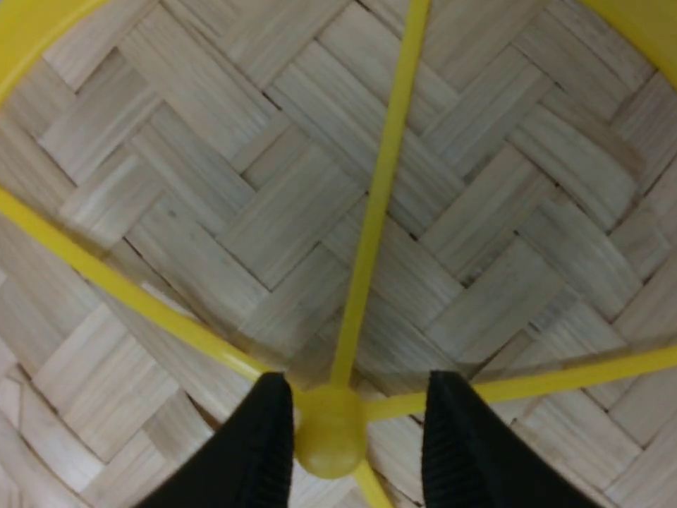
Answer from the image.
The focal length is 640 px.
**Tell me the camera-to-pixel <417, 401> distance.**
Looks like 5.7 inches.

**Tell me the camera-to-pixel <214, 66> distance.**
Looks like 5.6 inches.

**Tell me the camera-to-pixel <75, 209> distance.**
Looks like 5.8 inches.

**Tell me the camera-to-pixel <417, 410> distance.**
Looks like 5.8 inches.

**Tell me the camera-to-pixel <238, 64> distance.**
Looks like 5.5 inches.

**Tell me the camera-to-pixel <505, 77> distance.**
Looks like 5.3 inches.

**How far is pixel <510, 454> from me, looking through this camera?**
Roughly 3.4 inches.

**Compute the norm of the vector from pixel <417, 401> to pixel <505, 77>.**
Just about 2.9 inches.

